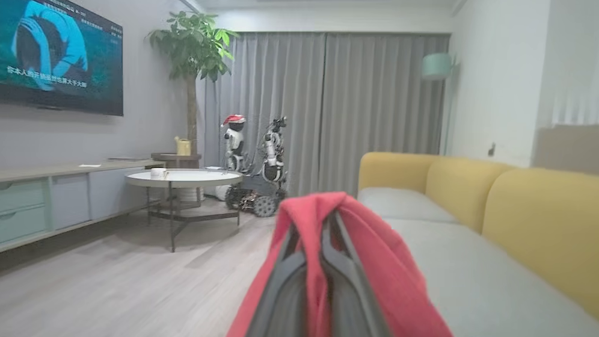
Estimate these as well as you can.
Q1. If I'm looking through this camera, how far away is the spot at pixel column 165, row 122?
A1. 124in

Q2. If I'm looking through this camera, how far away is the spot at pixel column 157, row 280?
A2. 58in

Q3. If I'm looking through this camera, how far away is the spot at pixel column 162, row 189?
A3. 105in

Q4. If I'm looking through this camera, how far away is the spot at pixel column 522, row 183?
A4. 46in

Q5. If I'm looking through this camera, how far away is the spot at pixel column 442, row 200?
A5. 82in

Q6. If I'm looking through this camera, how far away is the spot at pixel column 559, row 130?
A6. 55in

